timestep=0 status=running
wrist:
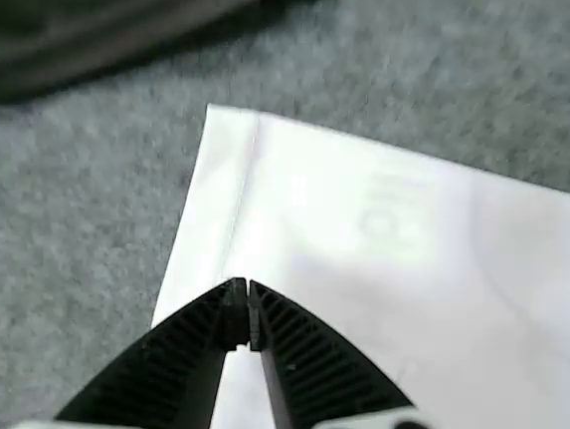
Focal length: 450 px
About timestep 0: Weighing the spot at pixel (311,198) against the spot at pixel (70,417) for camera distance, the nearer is the spot at pixel (70,417).
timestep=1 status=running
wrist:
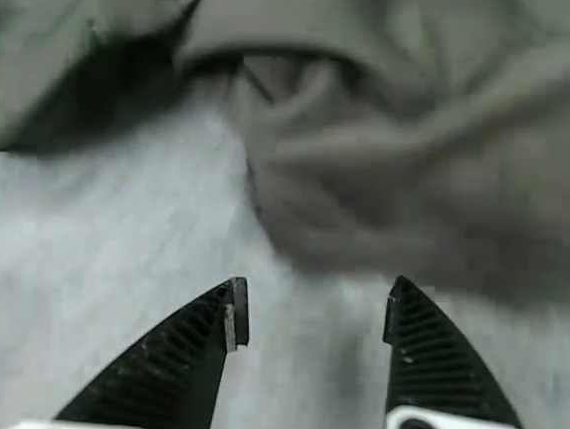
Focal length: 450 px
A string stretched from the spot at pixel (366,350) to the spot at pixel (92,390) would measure 9.2 centimetres.
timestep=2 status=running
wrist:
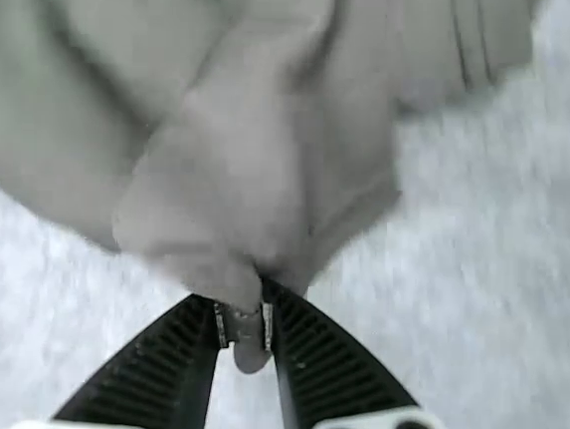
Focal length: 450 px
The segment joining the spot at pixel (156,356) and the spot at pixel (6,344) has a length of 14.2 centimetres.
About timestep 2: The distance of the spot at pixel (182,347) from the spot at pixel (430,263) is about 11.9 centimetres.
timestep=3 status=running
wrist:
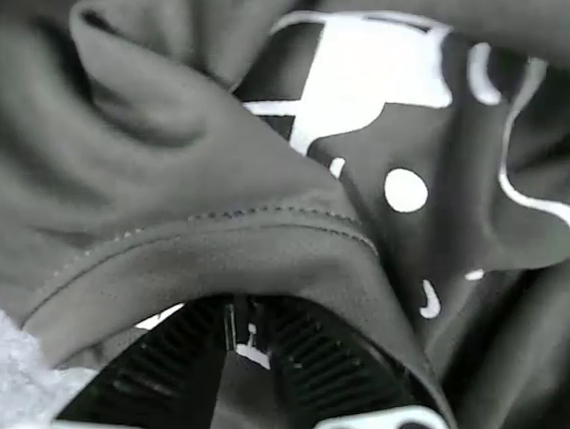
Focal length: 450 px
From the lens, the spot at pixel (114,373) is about 8.8 centimetres away.
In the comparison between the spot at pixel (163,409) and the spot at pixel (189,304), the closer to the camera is the spot at pixel (163,409).
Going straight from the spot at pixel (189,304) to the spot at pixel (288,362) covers 3.2 centimetres.
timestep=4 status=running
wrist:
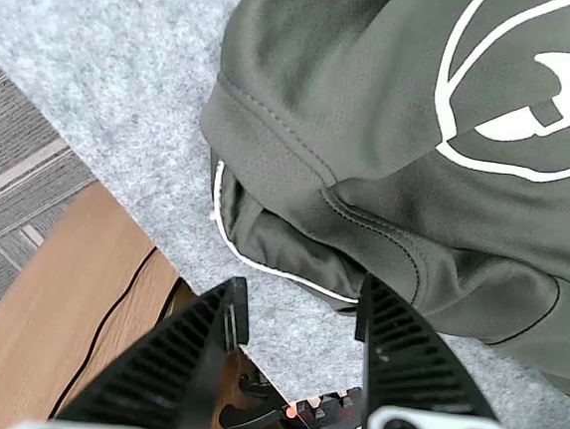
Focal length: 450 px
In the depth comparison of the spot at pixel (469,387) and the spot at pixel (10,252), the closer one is the spot at pixel (469,387).
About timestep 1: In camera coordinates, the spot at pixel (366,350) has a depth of 15.0 centimetres.
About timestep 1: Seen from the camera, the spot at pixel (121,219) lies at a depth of 15.0 centimetres.
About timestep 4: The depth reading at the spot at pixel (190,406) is 8.8 centimetres.
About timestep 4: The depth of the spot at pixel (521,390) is 26.0 centimetres.
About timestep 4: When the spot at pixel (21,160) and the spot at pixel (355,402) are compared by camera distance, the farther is the spot at pixel (21,160).
